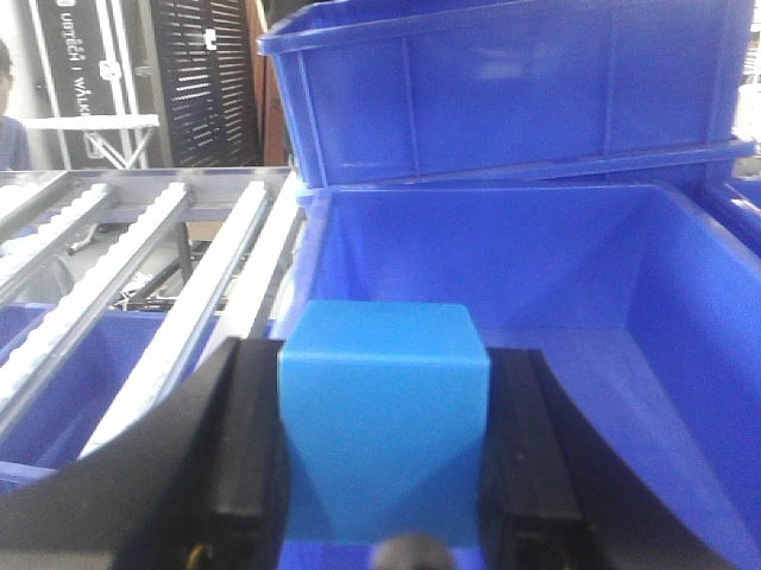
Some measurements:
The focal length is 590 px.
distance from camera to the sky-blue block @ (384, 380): 9.7 cm
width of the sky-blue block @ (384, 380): 3.4 cm
